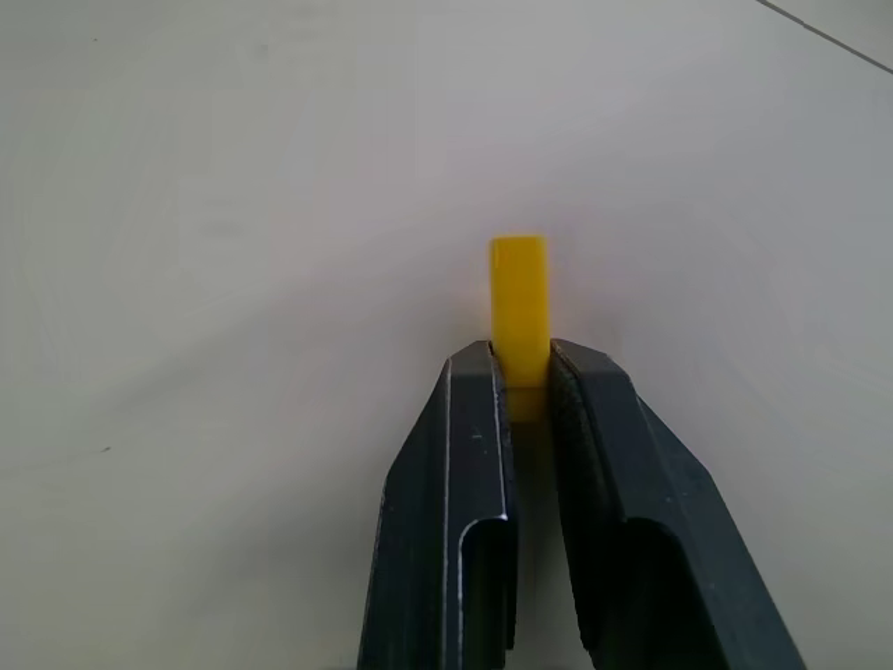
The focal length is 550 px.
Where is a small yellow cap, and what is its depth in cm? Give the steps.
Pixel: (518, 306)
Endpoints: (518, 238), (522, 420)
Apparent size = sqrt((522 - 518)^2 + (420 - 238)^2) = 182 px
Real size: about 3.0 cm
Depth = focal length * real size / apparent size = 550 * 3.0 / 182 = 9.1 cm
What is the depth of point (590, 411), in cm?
6.9
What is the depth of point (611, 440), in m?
0.066
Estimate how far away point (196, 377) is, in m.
0.111
